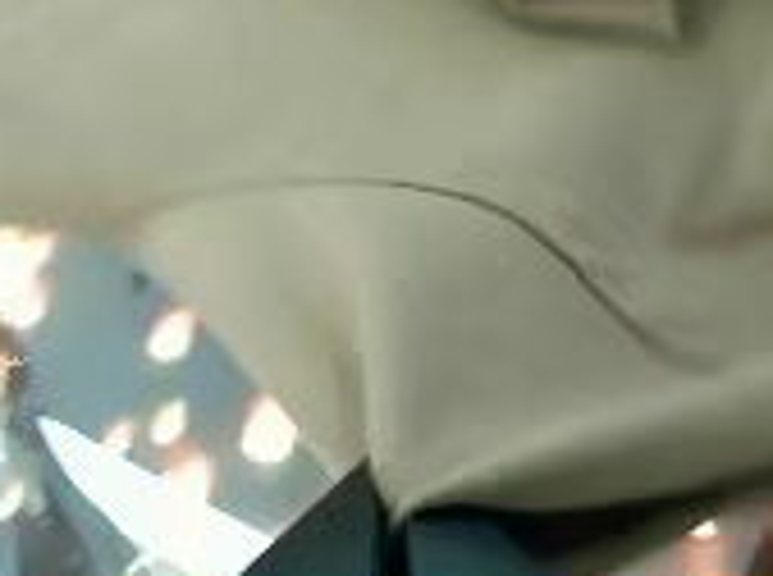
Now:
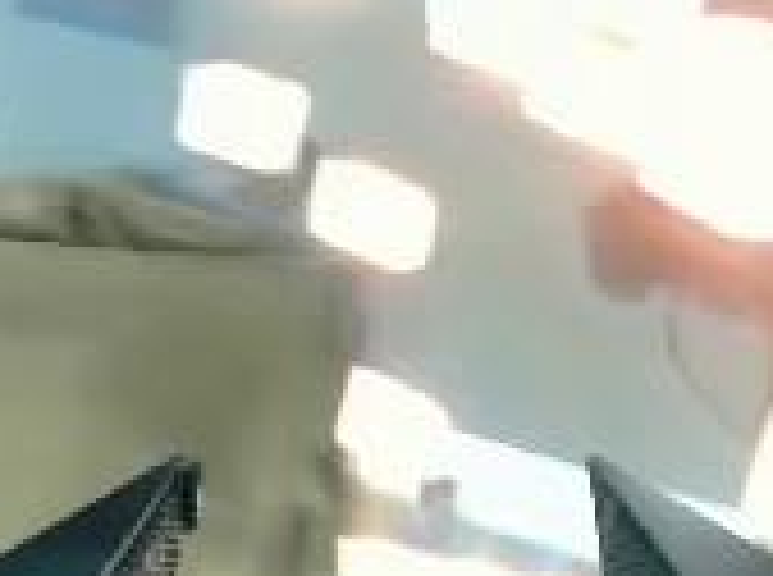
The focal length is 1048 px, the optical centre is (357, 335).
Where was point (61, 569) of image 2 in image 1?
on the gripper
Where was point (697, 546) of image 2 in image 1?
on the gripper
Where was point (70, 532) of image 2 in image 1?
on the gripper
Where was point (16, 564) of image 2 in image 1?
on the gripper
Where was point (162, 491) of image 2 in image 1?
on the gripper
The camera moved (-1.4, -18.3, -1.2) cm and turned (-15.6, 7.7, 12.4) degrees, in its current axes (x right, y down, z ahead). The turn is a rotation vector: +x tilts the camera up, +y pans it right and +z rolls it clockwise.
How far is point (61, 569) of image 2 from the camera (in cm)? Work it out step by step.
Match in image 1: it moves with the camera, so can't triangulate
Estimated depth ≈ 12.3 cm
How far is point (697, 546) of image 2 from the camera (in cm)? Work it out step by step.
Match in image 1: it moves with the camera, so can't triangulate
Estimated depth ≈ 13.2 cm
